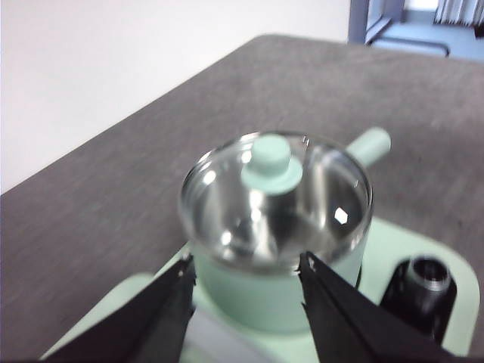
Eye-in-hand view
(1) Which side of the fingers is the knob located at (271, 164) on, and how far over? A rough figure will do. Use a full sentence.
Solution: The lateral offset of the knob located at (271, 164) from the gripper fingertips is 2 centimeters to the right.
